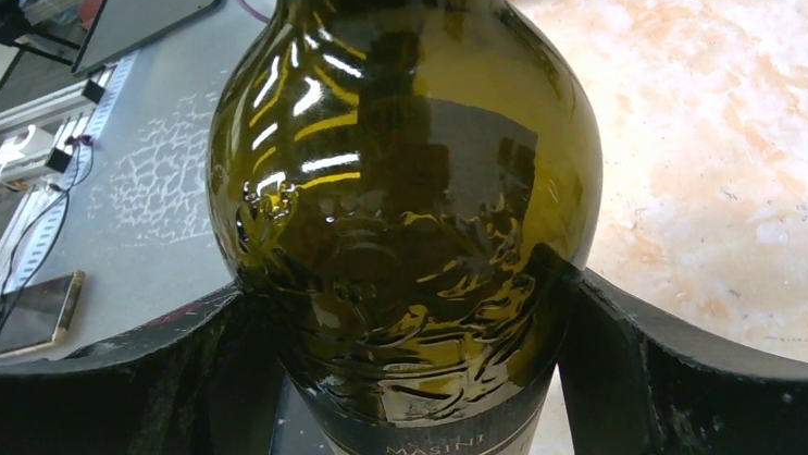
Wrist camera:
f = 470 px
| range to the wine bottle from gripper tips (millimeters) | 81 |
